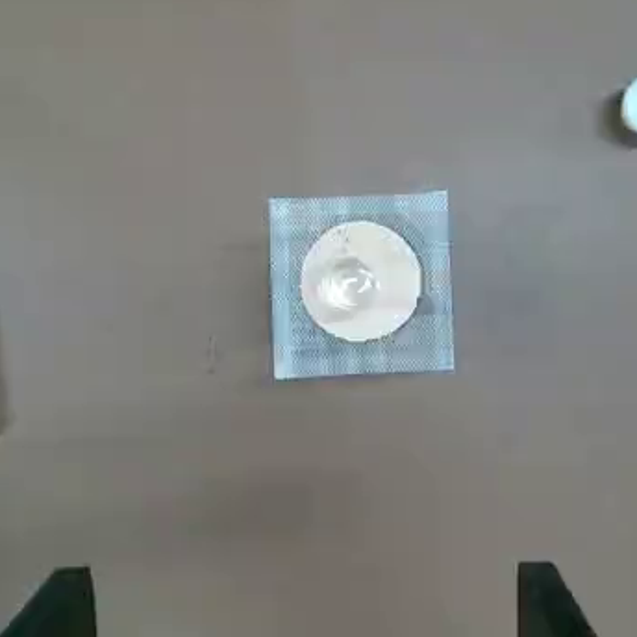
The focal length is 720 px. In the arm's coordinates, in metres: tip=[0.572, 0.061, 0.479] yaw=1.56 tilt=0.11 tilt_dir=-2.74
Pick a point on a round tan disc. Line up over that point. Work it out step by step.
Round tan disc: at (360, 273)
Where the gripper would land: (369, 372)
Offset right in the image ≈ -0.003 m
Offset up in the image ≈ 0.080 m
Image right, in the arm's axes = (cos(yaw), sin(yaw)) = (cos(1.56), sin(1.56)) = (0.011, 1.000)
Image up, in the arm's axes = (-sin(yaw), cos(yaw)) = (-1.000, 0.011)
Move = offset right × image right + offset up × image up = -0.003 × (0.011, 1.000) + 0.080 × (-1.000, 0.011) = (-0.080, -0.002) m
Goal = tip + move = (0.572, 0.061) + (-0.080, -0.002) = (0.492, 0.059) m
Distance to move = √((-0.080)² + (-0.002)²) = 0.080 m
Lined up already (within 0.02 m)? 0.080 ≥ 0.02, so no
